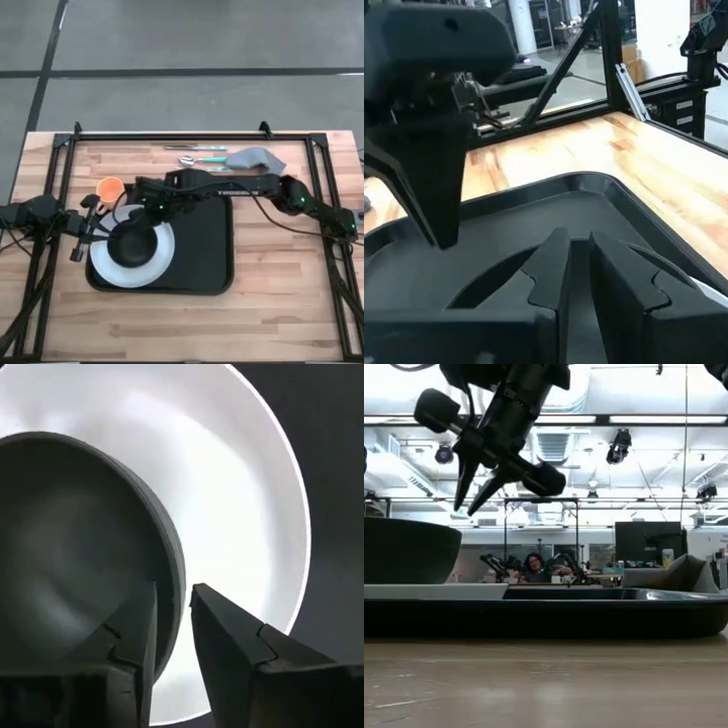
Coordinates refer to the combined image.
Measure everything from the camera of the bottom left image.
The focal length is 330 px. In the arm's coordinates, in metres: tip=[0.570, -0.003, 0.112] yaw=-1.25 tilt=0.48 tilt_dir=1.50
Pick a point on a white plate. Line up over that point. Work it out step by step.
White plate: at (252, 495)
Going straight down, the gripper lands at: (241, 546)
Offset right in the image ≈ 0.005 m
Offset up in the image ≈ 0.031 m
Image right, in the arm's axes = (cos(yaw), sin(yaw)) = (cos(-1.25), sin(-1.25)) = (0.315, -0.949)
Image up, in the arm's axes = (-sin(yaw), cos(yaw)) = (0.949, 0.315)
Move = offset right × image right + offset up × image up = 0.005 × (0.315, -0.949) + 0.031 × (0.949, 0.315) = (0.031, 0.005) m
Target = tip + move = (0.570, -0.003) + (0.031, 0.005) = (0.601, 0.002) m
Distance to move = √(0.031² + 0.005²) = 0.031 m
Lined up to begin with (within 0.02 m)? 0.031 ≥ 0.02, so no
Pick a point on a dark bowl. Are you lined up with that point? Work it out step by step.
Dark bowl: at (55, 546)
Going straight down, the gripper lands at: (241, 546)
Offset right in the image ≈ -0.110 m
Offset up in the image ≈ -0.002 m
Image right, in the arm's axes = (cos(yaw), sin(yaw)) = (cos(-1.25), sin(-1.25)) = (0.315, -0.949)
Image up, in the arm's axes = (-sin(yaw), cos(yaw)) = (0.949, 0.315)
Move = offset right × image right + offset up × image up = -0.110 × (0.315, -0.949) + (-0.002) × (0.949, 0.315) = (-0.037, 0.104) m
Target = tip + move = (0.570, -0.003) + (-0.037, 0.104) = (0.533, 0.101) m
Distance to move = √((-0.037)² + 0.104²) = 0.110 m
Lined up (within 0.02 m)? 0.110 ≥ 0.02, so no
